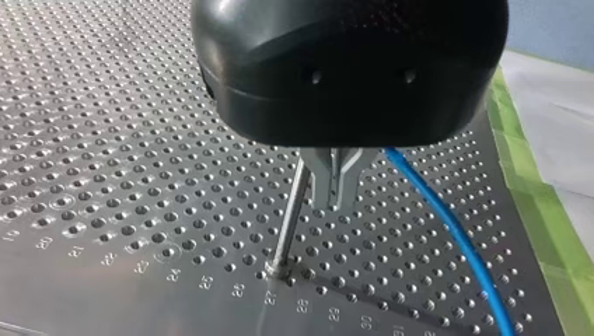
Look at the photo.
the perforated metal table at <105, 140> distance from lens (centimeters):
34.3
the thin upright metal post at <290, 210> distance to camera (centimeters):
24.2
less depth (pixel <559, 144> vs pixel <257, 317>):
pixel <257, 317>
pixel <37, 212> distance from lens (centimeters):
27.7
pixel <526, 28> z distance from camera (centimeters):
83.6
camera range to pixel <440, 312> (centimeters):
27.5
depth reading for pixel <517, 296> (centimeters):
30.0
